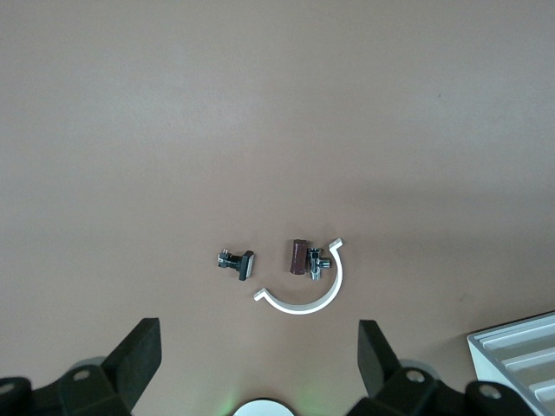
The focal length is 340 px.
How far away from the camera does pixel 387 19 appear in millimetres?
554

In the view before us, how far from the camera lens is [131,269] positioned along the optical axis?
2.159 ft

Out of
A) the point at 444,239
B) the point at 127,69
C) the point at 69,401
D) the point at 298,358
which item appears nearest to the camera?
the point at 69,401

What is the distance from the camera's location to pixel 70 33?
57.2cm

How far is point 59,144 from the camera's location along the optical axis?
0.611 m

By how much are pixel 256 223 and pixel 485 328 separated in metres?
0.501

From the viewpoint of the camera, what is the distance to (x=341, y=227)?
62.9 centimetres

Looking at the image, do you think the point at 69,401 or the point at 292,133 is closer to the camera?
the point at 69,401

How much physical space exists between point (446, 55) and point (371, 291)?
44.1 centimetres

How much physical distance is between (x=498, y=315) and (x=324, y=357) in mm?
353

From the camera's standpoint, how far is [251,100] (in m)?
0.587

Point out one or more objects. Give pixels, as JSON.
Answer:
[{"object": "white C-shaped ring", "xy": [299, 308]}]

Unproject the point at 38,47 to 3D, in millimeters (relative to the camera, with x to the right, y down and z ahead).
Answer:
(-419, -285, 578)

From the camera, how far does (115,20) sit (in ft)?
1.856

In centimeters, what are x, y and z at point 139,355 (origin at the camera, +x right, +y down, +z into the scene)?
(-5.4, 5.5, 12.8)

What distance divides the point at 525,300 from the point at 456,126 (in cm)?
36.9

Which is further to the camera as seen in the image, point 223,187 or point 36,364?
point 36,364

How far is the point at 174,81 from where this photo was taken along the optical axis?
0.584m
